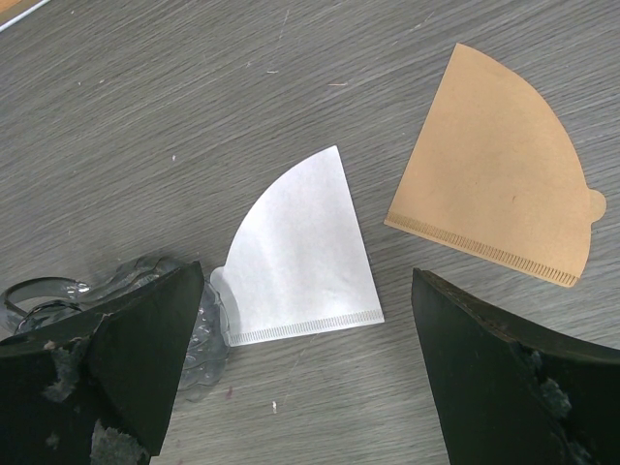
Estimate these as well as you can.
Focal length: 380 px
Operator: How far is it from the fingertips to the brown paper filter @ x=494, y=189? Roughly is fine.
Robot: about 14cm
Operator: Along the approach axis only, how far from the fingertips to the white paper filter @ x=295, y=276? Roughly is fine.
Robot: about 6cm
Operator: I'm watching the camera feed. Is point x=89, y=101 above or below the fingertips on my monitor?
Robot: above
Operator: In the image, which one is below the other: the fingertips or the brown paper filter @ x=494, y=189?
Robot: the fingertips
